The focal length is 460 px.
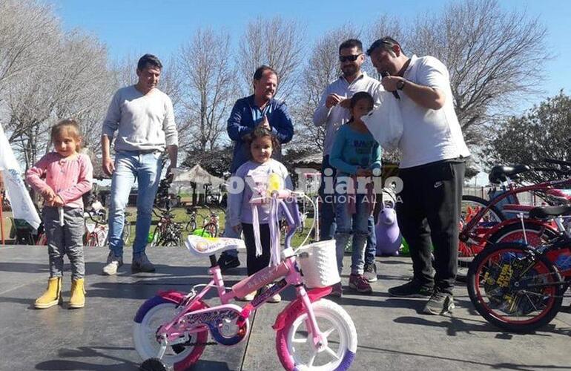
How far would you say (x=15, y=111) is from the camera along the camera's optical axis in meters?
23.8

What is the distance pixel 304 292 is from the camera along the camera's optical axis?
2152mm

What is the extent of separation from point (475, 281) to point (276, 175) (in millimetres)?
1517

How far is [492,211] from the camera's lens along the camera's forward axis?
4.68 meters

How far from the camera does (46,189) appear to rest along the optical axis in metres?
3.16

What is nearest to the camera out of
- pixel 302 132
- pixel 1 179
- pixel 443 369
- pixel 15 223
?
pixel 443 369

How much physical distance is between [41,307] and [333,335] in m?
2.10

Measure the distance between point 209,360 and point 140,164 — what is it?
2.48m

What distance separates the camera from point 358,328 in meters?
2.84

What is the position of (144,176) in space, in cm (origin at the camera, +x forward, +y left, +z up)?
(436, 132, 8)

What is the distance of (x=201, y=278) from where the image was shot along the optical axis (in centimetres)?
416

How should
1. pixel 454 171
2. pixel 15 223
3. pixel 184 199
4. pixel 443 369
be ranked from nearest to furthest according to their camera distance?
pixel 443 369, pixel 454 171, pixel 15 223, pixel 184 199

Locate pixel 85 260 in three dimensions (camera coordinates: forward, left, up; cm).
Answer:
(500, 216, -81)

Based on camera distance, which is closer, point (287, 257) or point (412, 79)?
point (287, 257)

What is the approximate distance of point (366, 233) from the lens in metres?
3.76

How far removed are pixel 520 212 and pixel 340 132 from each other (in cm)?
166

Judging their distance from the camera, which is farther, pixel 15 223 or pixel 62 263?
pixel 15 223

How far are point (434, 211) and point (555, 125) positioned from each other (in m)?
23.7

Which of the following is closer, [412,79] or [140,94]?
[412,79]

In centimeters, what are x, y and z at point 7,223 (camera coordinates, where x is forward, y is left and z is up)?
(1428, 859, -118)

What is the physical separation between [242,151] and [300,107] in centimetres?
2727

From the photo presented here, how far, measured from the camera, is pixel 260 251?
2594 millimetres

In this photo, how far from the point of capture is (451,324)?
2.96 meters
